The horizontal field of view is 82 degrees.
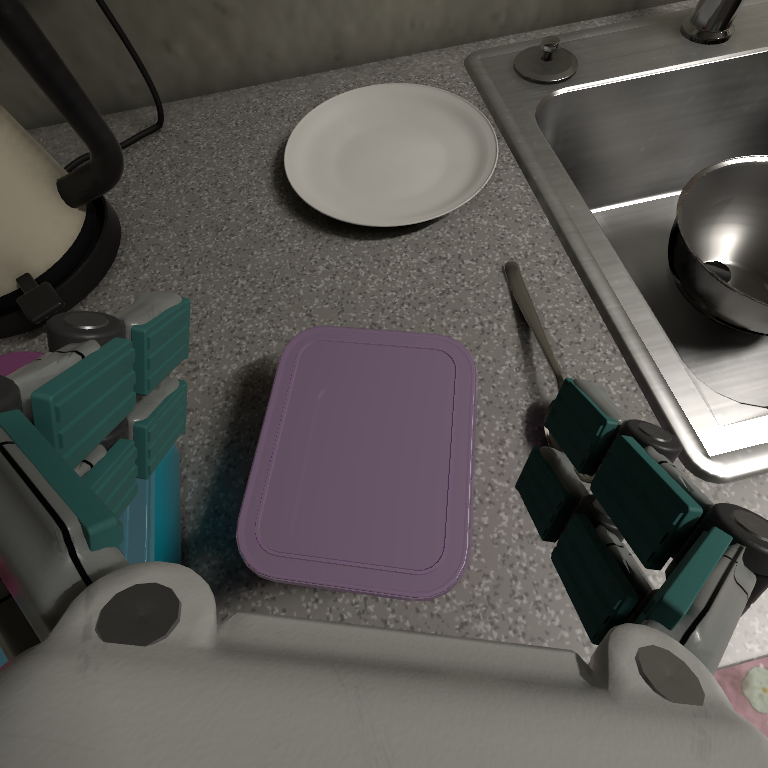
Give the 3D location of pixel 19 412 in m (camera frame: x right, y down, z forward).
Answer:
(-0.058, 0.005, 0.070)

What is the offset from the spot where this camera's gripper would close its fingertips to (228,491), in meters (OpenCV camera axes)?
(-0.101, 0.066, 0.148)

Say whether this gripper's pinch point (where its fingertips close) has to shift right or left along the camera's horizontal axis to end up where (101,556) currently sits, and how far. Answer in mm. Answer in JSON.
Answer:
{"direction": "left", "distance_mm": 32}

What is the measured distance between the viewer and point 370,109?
17.83 inches

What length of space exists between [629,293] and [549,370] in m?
0.096

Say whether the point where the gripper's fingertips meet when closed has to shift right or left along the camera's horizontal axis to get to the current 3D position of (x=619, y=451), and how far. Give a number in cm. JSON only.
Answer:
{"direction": "right", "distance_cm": 6.5}

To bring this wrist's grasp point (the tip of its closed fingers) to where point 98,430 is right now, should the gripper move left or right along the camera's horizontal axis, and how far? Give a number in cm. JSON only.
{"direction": "left", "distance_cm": 5.6}

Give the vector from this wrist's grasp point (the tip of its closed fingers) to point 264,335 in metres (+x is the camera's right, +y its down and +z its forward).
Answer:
(-0.091, -0.045, 0.202)

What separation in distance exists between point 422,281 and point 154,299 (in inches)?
10.62

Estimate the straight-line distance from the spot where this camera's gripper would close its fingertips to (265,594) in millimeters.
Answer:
183

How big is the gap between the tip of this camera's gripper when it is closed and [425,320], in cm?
21.0

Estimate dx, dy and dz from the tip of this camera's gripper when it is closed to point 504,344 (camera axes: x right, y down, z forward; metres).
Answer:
(0.095, -0.036, 0.185)

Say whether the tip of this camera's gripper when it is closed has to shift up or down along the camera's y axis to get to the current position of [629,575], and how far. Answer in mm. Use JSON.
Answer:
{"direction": "down", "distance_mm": 43}

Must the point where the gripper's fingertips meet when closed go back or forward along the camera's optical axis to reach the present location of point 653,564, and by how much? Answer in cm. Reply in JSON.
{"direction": "back", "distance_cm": 5.0}

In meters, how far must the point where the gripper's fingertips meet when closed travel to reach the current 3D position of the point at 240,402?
0.205

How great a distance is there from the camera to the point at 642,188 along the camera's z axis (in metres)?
0.602

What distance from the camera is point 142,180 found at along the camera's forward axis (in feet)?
1.449

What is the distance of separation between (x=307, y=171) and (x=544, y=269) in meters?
0.237

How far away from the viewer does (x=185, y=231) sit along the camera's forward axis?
407 mm

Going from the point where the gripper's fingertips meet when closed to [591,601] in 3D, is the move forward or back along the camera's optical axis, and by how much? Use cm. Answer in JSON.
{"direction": "back", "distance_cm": 3.5}
